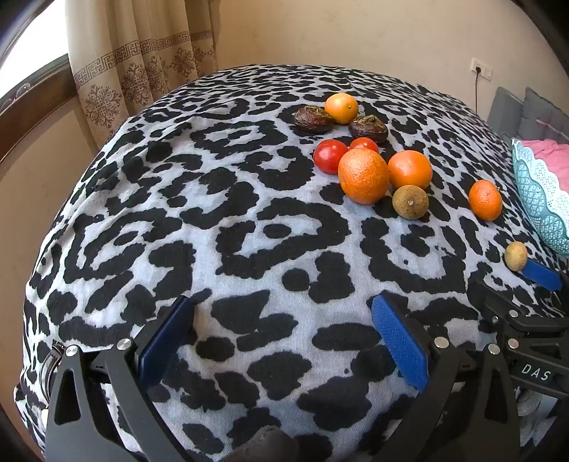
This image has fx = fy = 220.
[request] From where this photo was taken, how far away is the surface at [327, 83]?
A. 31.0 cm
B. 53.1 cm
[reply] A
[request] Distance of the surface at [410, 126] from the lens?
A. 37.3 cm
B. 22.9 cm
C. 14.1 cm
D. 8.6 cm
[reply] B
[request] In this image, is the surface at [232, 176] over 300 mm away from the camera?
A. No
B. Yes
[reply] A
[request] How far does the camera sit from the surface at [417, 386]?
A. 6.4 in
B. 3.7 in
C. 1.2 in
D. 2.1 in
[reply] D
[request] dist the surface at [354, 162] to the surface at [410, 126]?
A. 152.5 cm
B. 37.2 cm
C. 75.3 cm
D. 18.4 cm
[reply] D
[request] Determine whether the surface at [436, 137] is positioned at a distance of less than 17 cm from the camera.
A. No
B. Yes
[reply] A
